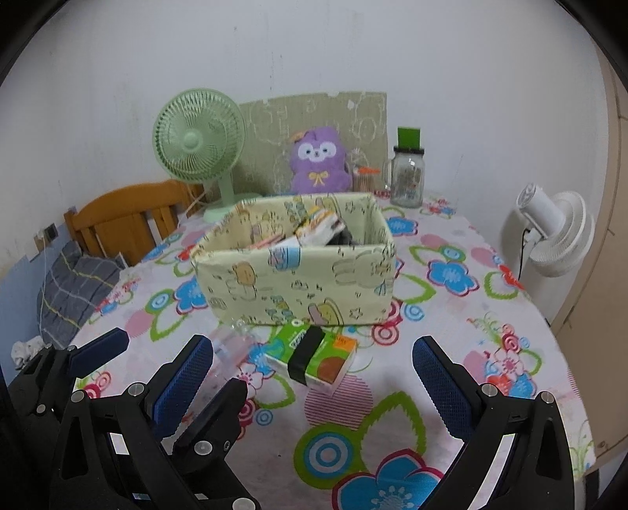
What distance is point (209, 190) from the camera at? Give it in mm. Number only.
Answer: 684
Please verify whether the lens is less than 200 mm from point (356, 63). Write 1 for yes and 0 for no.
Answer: 0
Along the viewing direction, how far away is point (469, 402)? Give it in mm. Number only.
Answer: 59
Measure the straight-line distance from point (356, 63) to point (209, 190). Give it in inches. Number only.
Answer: 22.4
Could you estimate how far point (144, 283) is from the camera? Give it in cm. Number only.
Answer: 36.1
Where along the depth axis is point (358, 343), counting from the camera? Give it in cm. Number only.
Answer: 23.4
